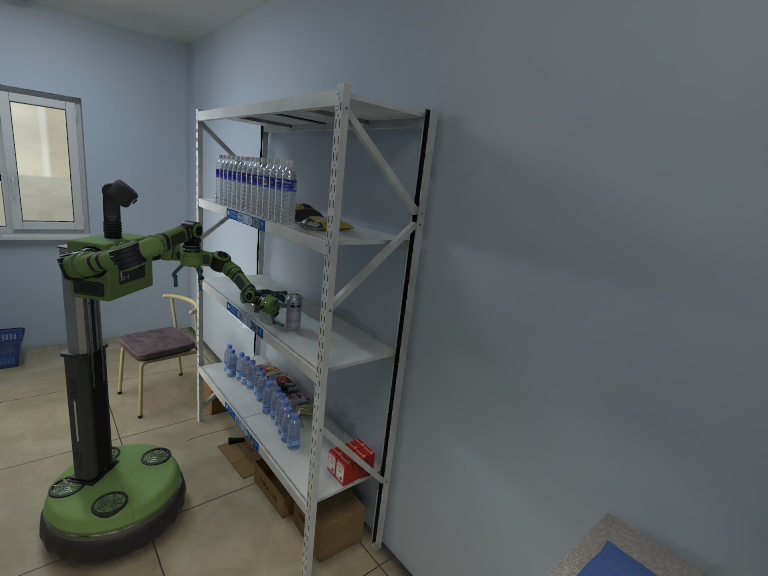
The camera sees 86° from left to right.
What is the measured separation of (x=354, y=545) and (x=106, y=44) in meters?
4.100

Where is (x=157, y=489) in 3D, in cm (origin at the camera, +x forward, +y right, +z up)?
(192.2, -104.9, -93.3)

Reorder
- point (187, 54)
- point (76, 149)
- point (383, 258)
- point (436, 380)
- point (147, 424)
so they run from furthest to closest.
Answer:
1. point (187, 54)
2. point (76, 149)
3. point (147, 424)
4. point (436, 380)
5. point (383, 258)

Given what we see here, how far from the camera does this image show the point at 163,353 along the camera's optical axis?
2813 mm

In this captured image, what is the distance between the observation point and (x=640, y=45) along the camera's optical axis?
104.3cm

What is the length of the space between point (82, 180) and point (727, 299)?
439.3 cm

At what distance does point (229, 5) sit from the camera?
2.669m

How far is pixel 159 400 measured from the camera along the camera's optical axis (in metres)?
3.034

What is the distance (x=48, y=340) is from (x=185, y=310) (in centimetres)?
113.6

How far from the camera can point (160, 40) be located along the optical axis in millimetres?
3601

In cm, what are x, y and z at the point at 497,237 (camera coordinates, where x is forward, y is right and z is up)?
(141.0, 38.5, 17.2)

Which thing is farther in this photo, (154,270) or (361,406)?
(154,270)

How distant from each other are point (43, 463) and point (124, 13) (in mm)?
3089

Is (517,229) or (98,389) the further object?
(98,389)

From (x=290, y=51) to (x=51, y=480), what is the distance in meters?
2.681

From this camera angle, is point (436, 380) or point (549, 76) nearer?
point (549, 76)

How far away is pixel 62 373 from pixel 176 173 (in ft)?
6.459

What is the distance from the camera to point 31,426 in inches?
102.60

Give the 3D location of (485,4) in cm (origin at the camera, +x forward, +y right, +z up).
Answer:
(137.4, 33.6, 93.8)

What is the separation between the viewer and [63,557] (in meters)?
1.738

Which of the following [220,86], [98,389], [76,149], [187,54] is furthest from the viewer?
[187,54]

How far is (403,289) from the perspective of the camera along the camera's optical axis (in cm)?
170.5

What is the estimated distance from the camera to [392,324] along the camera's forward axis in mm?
1870
